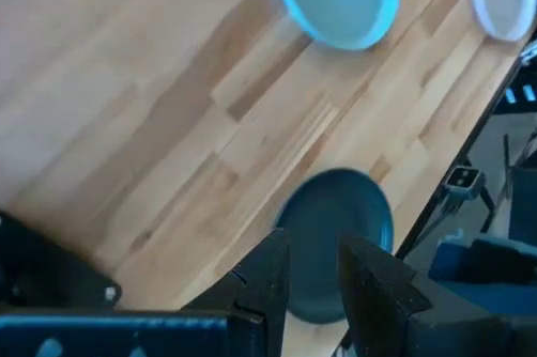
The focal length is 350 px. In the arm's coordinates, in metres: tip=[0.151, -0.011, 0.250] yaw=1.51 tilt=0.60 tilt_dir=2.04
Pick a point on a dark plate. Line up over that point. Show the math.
Dark plate: at (337, 206)
Spot straight below the gripper: (158, 189)
Gap right in the picture ~ 0.223 m
Gap up in the picture ~ -0.032 m
Picture right, in the arm's axes = (cos(yaw), sin(yaw)) = (cos(1.51), sin(1.51)) = (0.061, 0.998)
Picture up, in the arm's axes = (-sin(yaw), cos(yaw)) = (-0.998, 0.061)
Move = gap right * picture right + gap up * picture up = 0.223 * (0.061, 0.998) + (-0.032) * (-0.998, 0.061) = (0.046, 0.221) m
Goal = tip + move = (0.151, -0.011) + (0.046, 0.221) = (0.197, 0.210) m
Distance to move = sqrt(0.046**2 + 0.221**2) = 0.226 m
Lined up already (within 0.02 m)? 0.226 >= 0.02, so no
